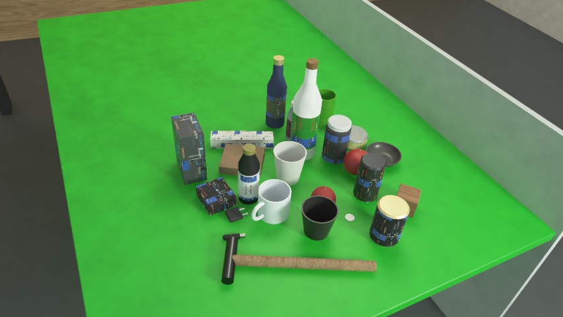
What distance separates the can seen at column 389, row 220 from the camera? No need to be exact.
1.0 m.

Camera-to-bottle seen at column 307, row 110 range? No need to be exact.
I'd estimate 1.2 m.

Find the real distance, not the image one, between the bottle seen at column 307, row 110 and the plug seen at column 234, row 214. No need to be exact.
I'd say 0.3 m.

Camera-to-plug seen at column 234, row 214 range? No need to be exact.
The depth is 1.1 m.

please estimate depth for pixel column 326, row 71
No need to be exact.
1.7 m or so.

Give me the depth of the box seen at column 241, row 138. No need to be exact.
The depth is 1.3 m.

